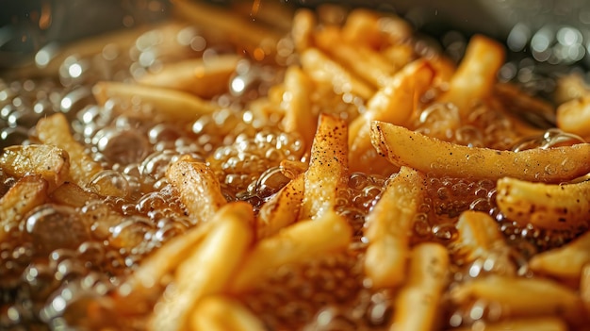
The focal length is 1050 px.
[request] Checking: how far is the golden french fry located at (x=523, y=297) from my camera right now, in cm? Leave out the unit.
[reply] 39.7
